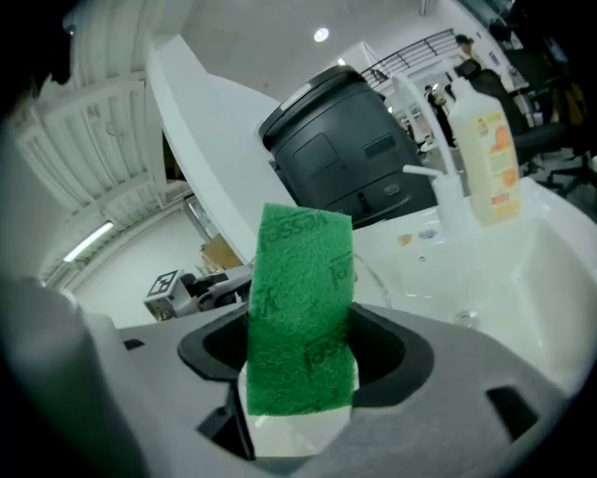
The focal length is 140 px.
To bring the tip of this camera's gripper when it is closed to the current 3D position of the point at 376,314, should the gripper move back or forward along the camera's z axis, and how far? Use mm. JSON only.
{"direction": "back", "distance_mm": 32}

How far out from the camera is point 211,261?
1179 mm

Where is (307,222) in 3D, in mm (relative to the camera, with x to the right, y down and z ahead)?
(5, -9, 100)

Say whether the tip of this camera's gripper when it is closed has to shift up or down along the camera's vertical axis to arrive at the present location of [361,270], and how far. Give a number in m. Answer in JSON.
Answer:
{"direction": "down", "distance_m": 0.045}

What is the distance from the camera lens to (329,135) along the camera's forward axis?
44.4cm

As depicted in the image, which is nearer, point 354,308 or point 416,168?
point 354,308

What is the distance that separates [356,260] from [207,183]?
0.552 meters

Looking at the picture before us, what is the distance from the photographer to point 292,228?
9.8 centimetres

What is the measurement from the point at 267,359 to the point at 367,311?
7.9cm

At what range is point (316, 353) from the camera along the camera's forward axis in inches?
3.40

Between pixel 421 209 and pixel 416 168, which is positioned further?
pixel 421 209

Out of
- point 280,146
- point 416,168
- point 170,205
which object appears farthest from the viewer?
point 170,205

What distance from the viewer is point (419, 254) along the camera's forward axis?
26.0 centimetres

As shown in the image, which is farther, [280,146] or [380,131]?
[280,146]

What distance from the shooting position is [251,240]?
1.517 ft

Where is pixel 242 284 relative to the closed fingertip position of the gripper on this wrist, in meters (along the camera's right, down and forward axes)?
(-0.083, 0.023, 0.099)

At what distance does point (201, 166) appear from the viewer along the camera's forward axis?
0.395 m

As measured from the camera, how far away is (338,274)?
97 mm

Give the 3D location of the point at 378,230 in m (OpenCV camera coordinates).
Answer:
(0.228, -0.016, 0.380)

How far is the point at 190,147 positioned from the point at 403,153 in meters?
0.749

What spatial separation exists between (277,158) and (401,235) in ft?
1.886

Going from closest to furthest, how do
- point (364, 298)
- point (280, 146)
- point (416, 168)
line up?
point (416, 168) → point (364, 298) → point (280, 146)

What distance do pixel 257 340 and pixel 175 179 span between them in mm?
3353

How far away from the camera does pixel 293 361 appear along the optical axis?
8.3 cm

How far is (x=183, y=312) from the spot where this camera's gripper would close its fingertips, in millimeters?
159

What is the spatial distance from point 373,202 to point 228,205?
51.7cm

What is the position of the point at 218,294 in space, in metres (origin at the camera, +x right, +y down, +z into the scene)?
(-0.119, 0.086, 0.181)
